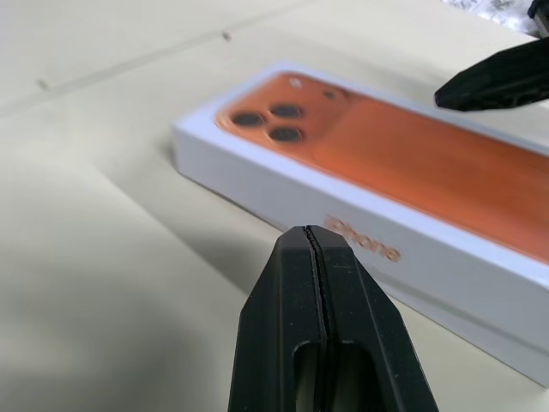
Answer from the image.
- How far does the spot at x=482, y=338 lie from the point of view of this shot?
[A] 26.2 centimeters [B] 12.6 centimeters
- [B] 12.6 centimeters
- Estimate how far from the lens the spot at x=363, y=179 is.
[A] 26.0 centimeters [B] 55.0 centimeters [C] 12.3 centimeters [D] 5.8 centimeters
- [C] 12.3 centimeters
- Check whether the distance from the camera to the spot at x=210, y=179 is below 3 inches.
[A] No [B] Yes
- [A] No
